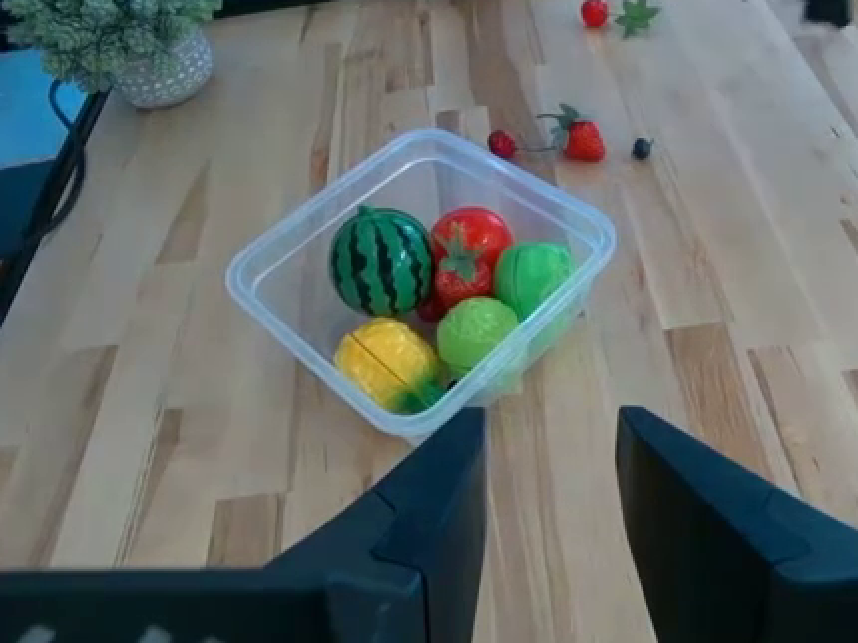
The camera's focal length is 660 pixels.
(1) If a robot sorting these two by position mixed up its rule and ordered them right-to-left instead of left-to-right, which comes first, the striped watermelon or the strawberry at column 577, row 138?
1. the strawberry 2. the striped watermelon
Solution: 1
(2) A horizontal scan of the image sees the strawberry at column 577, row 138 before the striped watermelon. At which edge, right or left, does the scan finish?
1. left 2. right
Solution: 1
